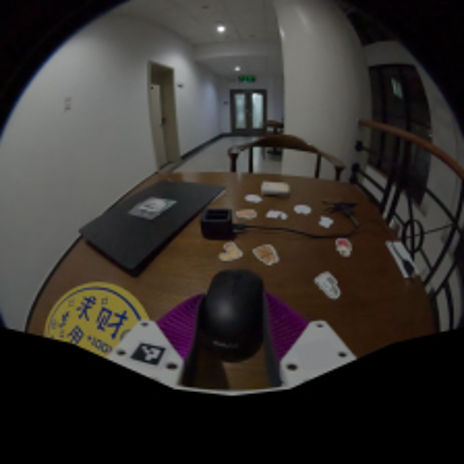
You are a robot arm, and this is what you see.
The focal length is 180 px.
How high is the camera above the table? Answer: It's 18.8 cm up.
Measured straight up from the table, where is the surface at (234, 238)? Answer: It's 0.0 cm up.
